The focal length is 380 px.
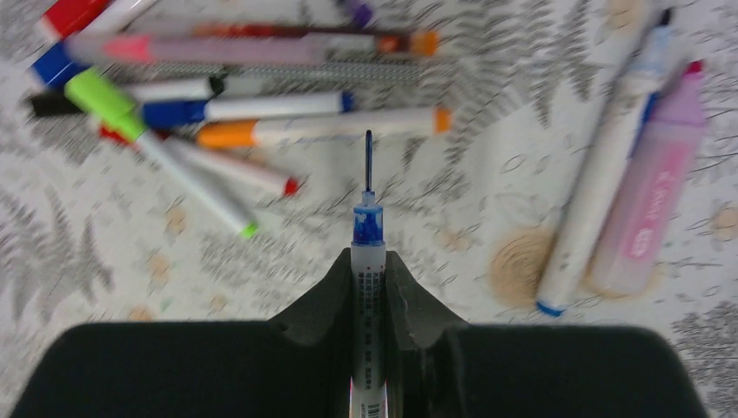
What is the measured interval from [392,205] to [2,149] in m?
0.229

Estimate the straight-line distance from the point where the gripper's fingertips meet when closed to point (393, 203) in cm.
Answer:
5.0

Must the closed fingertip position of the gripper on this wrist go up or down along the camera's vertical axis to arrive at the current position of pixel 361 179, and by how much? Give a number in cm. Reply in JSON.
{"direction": "up", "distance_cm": 3.5}

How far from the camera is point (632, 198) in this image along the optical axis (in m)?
0.163

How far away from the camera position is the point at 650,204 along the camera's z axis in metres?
0.162

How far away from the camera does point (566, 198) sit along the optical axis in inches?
7.02

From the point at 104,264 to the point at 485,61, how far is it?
0.246m

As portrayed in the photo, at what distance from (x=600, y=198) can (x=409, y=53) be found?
0.108 m

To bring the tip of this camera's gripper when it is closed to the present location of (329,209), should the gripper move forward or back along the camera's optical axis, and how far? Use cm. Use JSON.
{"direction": "forward", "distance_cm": 4.9}

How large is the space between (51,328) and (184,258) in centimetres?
12.3

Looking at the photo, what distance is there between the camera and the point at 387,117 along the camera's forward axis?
17.5 cm

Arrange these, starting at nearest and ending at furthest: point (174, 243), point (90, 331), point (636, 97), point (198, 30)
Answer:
point (90, 331) < point (636, 97) < point (198, 30) < point (174, 243)

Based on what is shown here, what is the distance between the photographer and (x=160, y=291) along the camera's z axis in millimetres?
230

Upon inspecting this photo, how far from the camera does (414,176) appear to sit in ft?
0.612

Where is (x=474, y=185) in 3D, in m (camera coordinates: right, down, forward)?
(0.050, -0.014, 0.183)

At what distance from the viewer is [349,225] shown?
199 mm

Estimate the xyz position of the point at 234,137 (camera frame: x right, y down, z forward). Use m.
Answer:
(-0.068, -0.037, 0.185)

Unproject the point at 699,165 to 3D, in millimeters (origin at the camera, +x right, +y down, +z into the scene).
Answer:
(146, -22, 166)

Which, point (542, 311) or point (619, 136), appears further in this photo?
point (542, 311)

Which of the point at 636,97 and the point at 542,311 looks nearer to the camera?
the point at 636,97

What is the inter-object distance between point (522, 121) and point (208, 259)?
0.603 feet

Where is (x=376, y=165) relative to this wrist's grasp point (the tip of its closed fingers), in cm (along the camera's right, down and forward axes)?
(0.3, -4.2, 3.8)

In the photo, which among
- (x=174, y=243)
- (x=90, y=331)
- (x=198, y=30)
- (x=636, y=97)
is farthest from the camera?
(x=174, y=243)

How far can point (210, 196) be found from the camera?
19.8 centimetres

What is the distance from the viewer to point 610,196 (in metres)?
0.165

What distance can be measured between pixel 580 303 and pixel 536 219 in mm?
52
